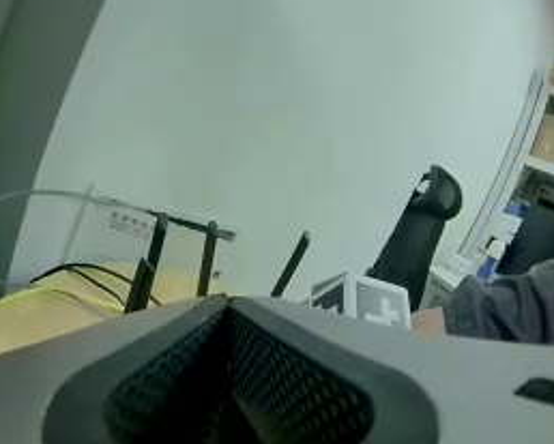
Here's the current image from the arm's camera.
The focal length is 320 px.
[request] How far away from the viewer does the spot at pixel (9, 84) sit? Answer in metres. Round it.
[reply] 0.48 m.
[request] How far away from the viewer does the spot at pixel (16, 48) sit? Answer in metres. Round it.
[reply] 0.45 m.
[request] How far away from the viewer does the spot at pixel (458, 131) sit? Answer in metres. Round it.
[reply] 1.41 m.
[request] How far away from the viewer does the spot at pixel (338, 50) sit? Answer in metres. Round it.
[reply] 0.60 m.
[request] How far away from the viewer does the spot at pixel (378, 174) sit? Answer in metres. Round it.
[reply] 0.84 m.
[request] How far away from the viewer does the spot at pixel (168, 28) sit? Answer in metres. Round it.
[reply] 0.43 m.
